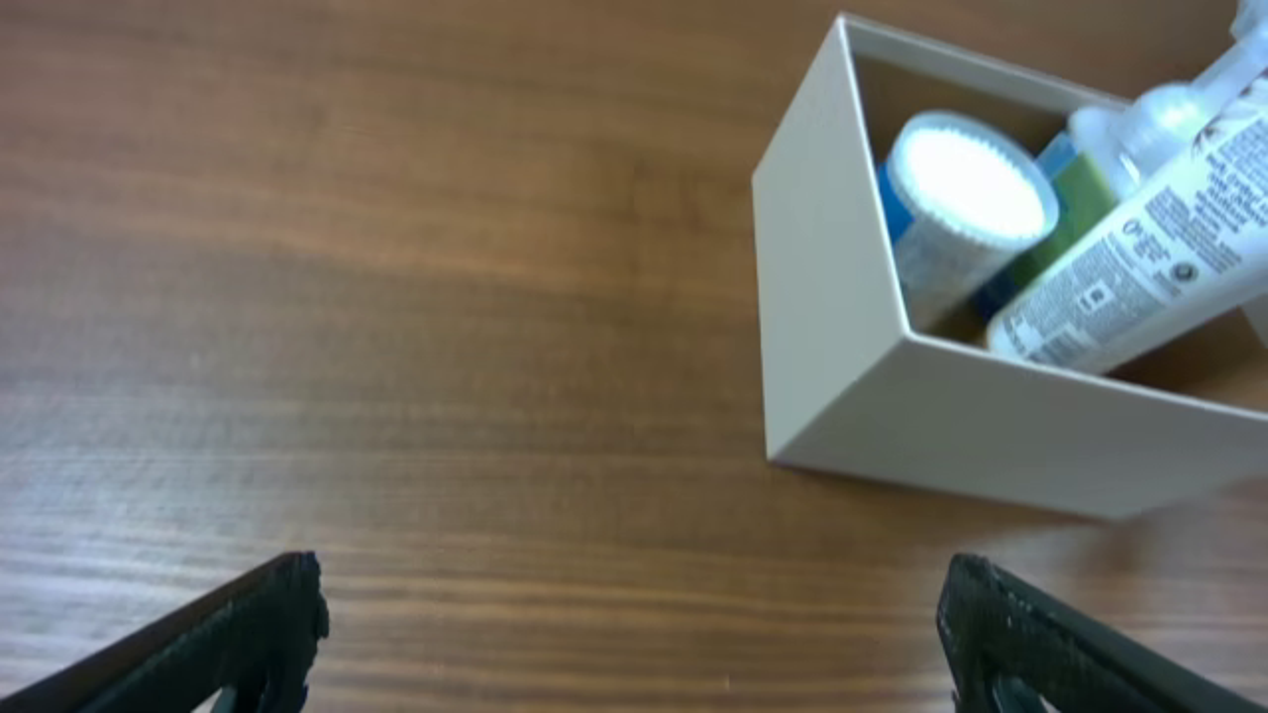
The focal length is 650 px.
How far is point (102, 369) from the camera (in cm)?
23.4
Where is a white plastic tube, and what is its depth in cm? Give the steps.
Location: (1169, 264)
Edges: (1121, 205), (1218, 312)
Apparent size = √((1218 − 1121)² + (312 − 205)²) = 144 px
Actual size ≈ 5.3 cm
Distance from the camera = focal length × actual size ÷ apparent size = 650 × 5.3 ÷ 144 = 23.9 cm
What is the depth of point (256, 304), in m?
0.262
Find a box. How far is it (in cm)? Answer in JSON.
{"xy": [904, 408], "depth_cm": 23.3}
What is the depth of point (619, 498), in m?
0.257
